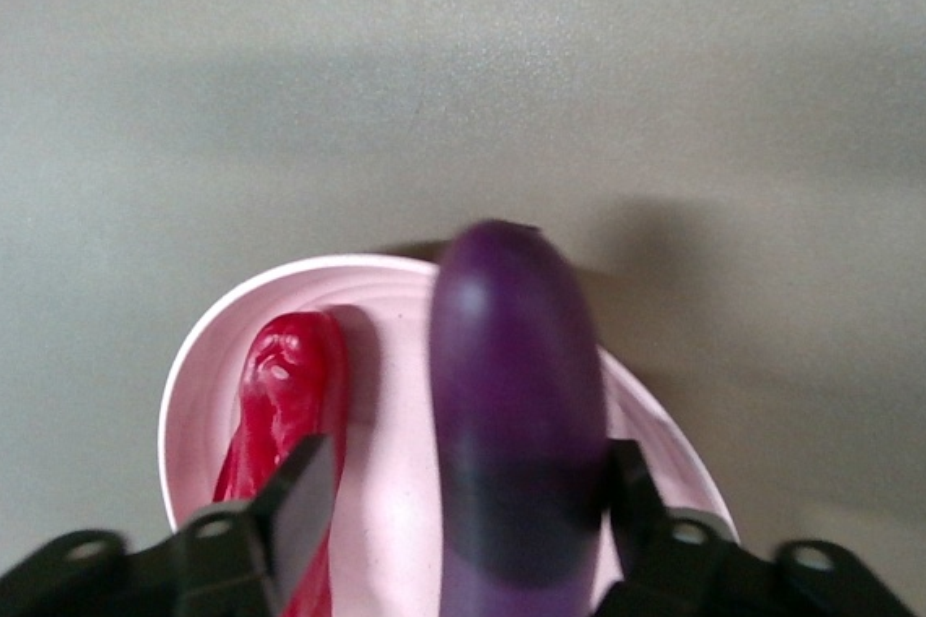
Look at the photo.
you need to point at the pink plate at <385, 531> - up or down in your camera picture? down
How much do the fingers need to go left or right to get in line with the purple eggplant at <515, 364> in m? 0.012m to the right
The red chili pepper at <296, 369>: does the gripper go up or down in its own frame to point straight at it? up
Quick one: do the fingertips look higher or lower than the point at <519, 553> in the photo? higher
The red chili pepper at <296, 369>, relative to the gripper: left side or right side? left
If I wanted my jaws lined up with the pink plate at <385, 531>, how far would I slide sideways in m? 0.033m to the left
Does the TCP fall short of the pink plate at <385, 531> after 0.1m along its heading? no
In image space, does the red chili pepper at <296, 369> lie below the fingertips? no
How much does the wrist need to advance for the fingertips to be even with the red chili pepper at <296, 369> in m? 0.019m
